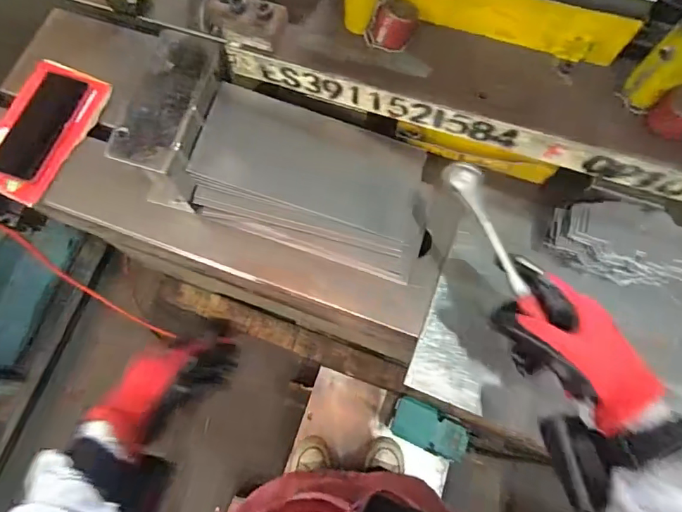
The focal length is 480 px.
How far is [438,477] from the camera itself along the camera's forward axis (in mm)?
1308

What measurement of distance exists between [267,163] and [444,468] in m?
1.043

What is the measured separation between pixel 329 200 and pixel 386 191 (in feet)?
0.238

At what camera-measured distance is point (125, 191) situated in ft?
2.692

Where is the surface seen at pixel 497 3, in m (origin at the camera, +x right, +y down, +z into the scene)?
(0.156, -0.254, 0.465)

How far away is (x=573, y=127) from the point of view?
482mm

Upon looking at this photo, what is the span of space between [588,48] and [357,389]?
1.074m

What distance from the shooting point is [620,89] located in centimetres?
48.6

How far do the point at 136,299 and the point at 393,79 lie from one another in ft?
4.429

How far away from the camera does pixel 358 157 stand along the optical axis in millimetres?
592

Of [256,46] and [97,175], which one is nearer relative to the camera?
[256,46]

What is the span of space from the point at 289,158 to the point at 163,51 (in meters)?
0.190

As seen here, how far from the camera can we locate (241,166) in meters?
0.578

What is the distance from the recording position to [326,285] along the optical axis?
0.982 m

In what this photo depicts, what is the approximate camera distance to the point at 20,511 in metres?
0.366

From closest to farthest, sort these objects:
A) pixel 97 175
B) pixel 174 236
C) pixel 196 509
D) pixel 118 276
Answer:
pixel 97 175, pixel 174 236, pixel 196 509, pixel 118 276

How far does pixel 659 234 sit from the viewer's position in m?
0.515

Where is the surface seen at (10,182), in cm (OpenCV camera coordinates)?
(-43.8, -9.8, 59.9)

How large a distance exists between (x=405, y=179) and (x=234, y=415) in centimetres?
99.2

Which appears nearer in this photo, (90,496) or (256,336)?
(90,496)

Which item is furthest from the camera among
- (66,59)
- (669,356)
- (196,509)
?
(196,509)

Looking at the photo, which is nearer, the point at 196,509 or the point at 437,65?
the point at 437,65

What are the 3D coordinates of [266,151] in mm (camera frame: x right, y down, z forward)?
(-95, -134, 584)
